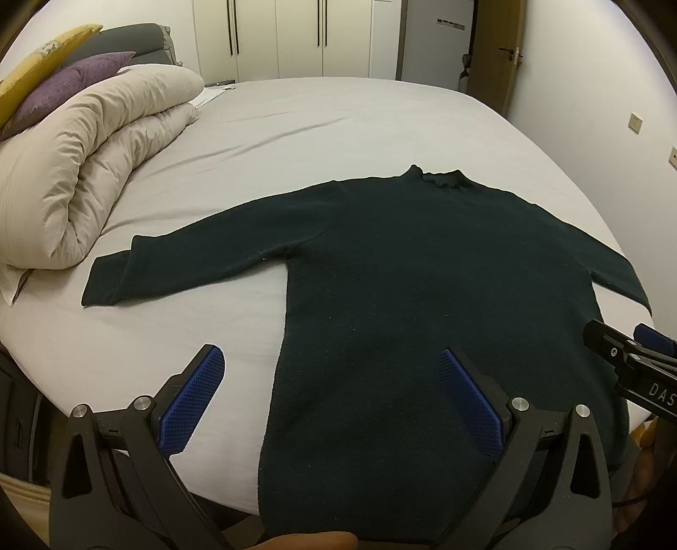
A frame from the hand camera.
**Question:** how far away is the surface at (544, 169) from the camera in this shot
No need to be exact. Tell me briefly.
**Answer:** Somewhere near 20 inches.

**Question:** how far away is the surface at (473, 218) from the camera in this shot
No need to be exact. Tell me briefly.
**Answer:** Somewhere near 13 inches.

**Question:** how far away is the surface at (278, 401) from the camera in this shot
No need to be exact. Tell me briefly.
**Answer:** Somewhere near 7 inches.

**Question:** how far away is the surface at (114, 331) from the camera in this shot
No need to be exact. Tell me briefly.
**Answer:** Somewhere near 8 inches.

**Question:** how far away is the surface at (322, 286) from the camera in this shot
No need to be exact. Tell me briefly.
**Answer:** Somewhere near 10 inches.

